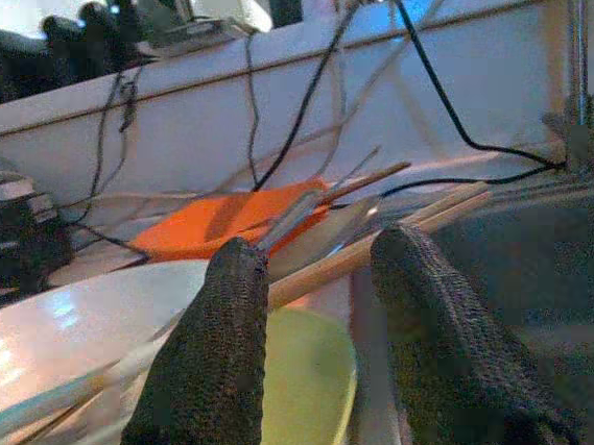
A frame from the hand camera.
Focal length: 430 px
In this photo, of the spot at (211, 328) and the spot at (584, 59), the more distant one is the spot at (584, 59).
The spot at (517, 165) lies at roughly 50.3 centimetres from the camera.
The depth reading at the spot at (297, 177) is 55.0 centimetres.
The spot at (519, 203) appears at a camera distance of 44.8 centimetres.
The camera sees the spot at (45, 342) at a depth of 22.4 centimetres.
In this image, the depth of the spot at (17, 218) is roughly 53.2 centimetres.
